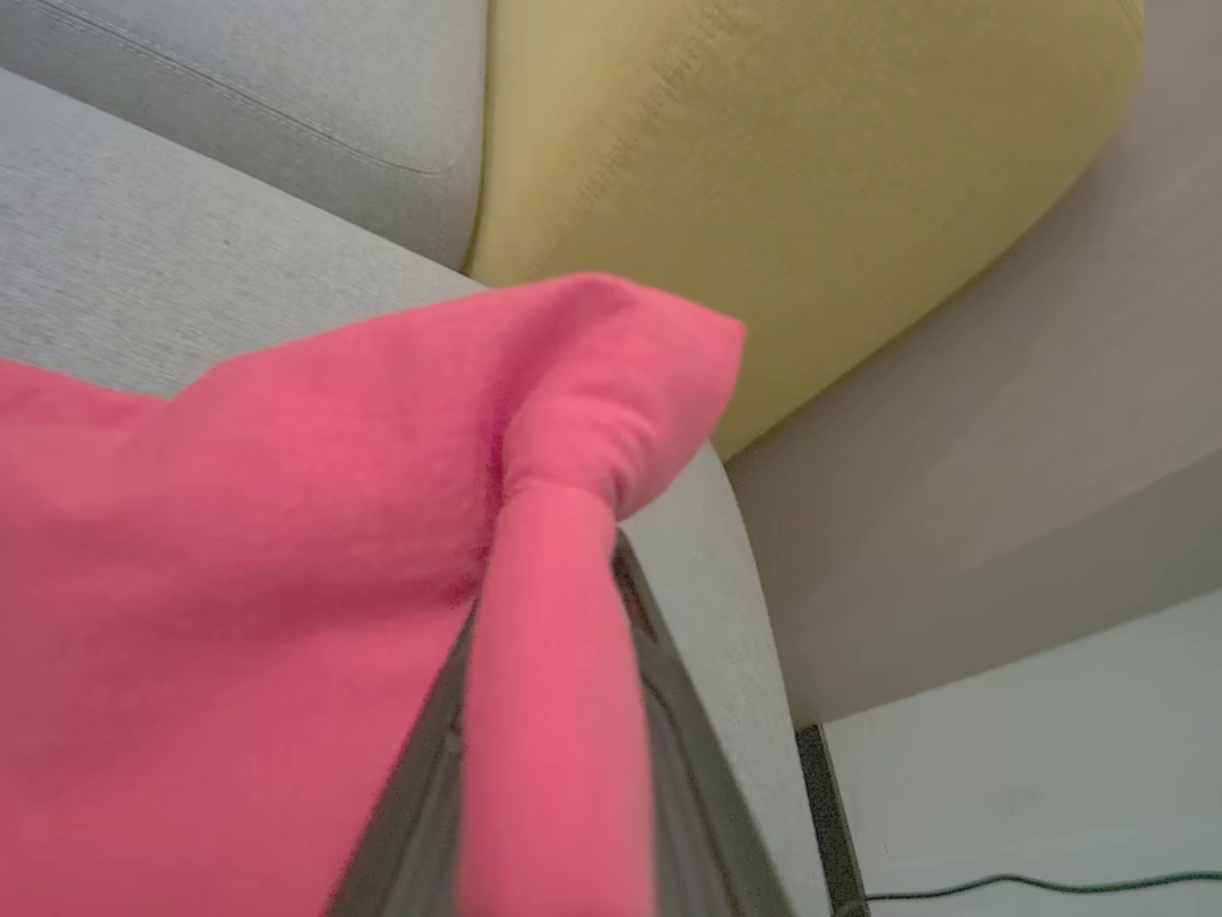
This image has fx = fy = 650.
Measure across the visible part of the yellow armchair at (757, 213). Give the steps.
Real size ≈ 38.8 cm
Endpoints: (482, 213), (1042, 213)
Apparent size = 1042 - 482 = 560 px
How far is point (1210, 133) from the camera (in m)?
0.379
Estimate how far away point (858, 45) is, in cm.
33.8
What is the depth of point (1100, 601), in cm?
47.7
